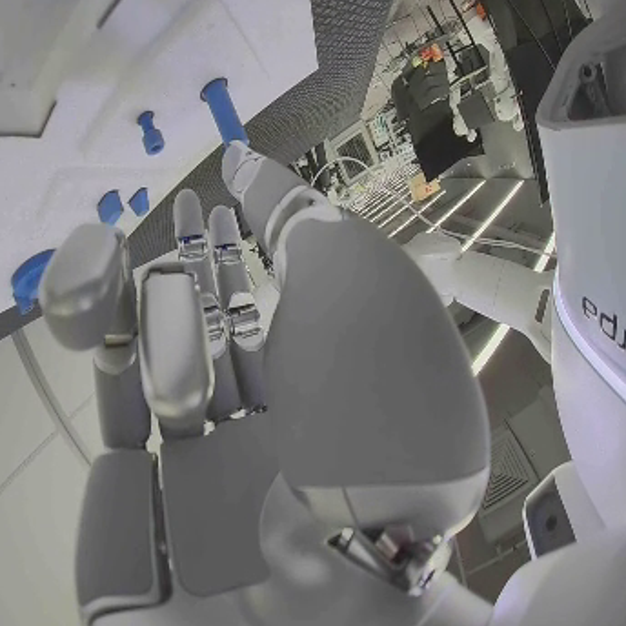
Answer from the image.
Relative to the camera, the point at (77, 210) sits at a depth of 5.2 inches.
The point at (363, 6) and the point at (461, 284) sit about 15.5 inches from each other.
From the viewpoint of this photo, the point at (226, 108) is 5.0 inches away.
